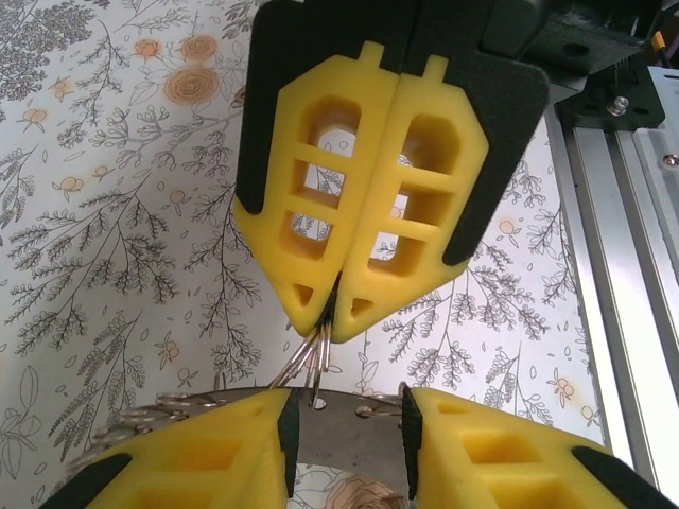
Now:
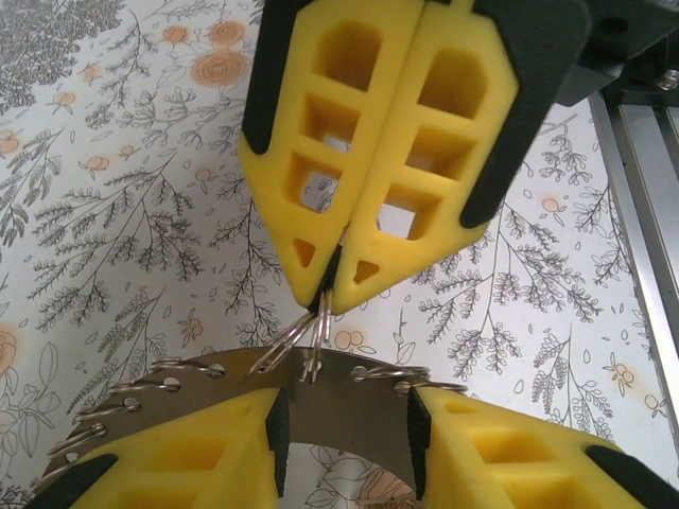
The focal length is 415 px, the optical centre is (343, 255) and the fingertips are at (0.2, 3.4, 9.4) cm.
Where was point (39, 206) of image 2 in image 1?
[14, 228]
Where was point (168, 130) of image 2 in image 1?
[141, 150]
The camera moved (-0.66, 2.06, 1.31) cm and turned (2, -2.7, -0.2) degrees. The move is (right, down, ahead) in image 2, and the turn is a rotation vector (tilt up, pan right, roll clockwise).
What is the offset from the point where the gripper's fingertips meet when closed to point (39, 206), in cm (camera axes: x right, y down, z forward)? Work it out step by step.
Same point in image 1: (14, 228)
Lens distortion: small
Without the rotation = (14, 228) rotated by (-2, 2.7, 0.2) degrees = (45, 242)
Parallax in y = 242 − 206 = 36 px
Pixels from centre = 242 − 255 = -13 px
Depth = (focal length × move down − pixels from centre × move ahead) / parallax = (415 × 2.06 − (-13) × 1.31) / 36 = (854.9 − (-17.03)) / 36 = 871.93 / 36 = 24.2 cm
Right of the camera ≈ -18.0 cm
Down from the camera ≈ -2.9 cm
Offset = (right, down, depth) − fingertips = (-18.0, -2.9, 24.2) − (0.2, 3.4, 9.4) = (-18.2, -6.3, 14.8) cm
Between the fingers? no
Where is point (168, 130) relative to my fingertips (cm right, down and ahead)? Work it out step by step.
Same point in image 1: (141, 150)
Lens distortion: small
Without the rotation = (141, 150) rotated by (-2, 2.7, 0.2) degrees = (167, 167)
Parallax in y = 167 − 130 = 37 px
Pixels from centre = 167 − 255 = -88 px
Depth = (focal length × move down − pixels from centre × move ahead) / parallax = (415 × 2.06 − (-88) × 1.31) / 37 = (854.9 − (-115.28)) / 37 = 970.18 / 37 = 26.2 cm
Right of the camera ≈ -11.2 cm
Down from the camera ≈ -7.9 cm
Offset = (right, down, depth) − fingertips = (-11.2, -7.9, 26.2) − (0.2, 3.4, 9.4) = (-11.4, -11.3, 16.8) cm
Between the fingers? no
